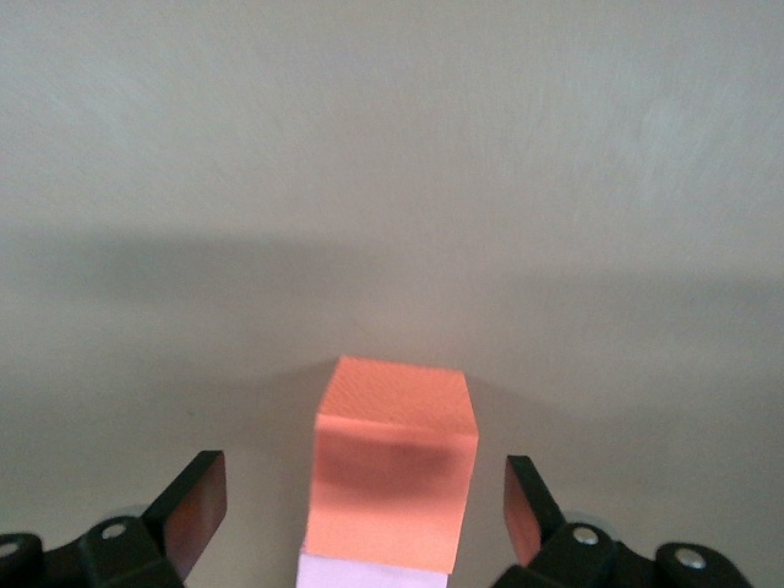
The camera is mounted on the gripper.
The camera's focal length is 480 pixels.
Where is the orange block at pixel (396,425) left-right relative to the gripper fingers, and how far? 10mm right.
In the camera's picture, would you move the gripper up or down to point at the orange block at pixel (396,425)? Up.
